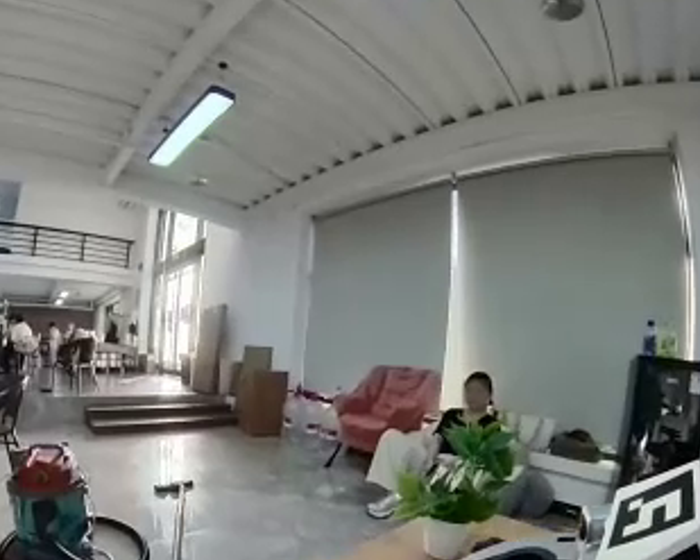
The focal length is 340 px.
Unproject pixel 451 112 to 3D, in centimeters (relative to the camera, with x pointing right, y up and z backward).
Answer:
(83.0, 137.7, -288.3)

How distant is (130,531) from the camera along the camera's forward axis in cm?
101.0

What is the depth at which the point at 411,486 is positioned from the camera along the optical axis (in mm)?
652

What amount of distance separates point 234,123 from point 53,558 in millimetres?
3349

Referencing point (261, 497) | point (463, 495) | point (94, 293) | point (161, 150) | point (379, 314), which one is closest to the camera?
point (463, 495)

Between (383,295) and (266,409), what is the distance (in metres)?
1.683

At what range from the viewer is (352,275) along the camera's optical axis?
372.0 cm

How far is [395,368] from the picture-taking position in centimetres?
303.9

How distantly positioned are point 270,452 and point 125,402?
1850 millimetres

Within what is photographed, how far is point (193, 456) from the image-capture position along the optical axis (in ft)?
7.425

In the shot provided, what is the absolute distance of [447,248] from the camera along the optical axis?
312.0cm

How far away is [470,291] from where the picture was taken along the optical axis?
2.902 meters

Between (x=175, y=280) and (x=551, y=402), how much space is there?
15.648 feet

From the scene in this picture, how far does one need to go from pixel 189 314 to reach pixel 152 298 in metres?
0.581

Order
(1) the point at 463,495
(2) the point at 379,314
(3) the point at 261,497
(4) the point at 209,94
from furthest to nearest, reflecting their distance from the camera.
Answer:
1. (2) the point at 379,314
2. (4) the point at 209,94
3. (3) the point at 261,497
4. (1) the point at 463,495

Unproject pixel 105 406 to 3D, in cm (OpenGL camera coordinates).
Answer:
(-260.6, -120.6, -290.1)

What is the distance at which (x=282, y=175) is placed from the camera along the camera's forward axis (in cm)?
397.7

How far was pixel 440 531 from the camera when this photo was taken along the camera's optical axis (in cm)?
58.4

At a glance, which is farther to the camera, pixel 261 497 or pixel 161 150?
pixel 161 150

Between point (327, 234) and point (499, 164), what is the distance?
1.920 metres

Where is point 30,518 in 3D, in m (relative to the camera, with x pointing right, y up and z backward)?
(-1.096, -0.734, -0.659)

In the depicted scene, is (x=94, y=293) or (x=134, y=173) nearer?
(x=134, y=173)

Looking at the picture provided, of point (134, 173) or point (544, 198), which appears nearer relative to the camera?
point (544, 198)
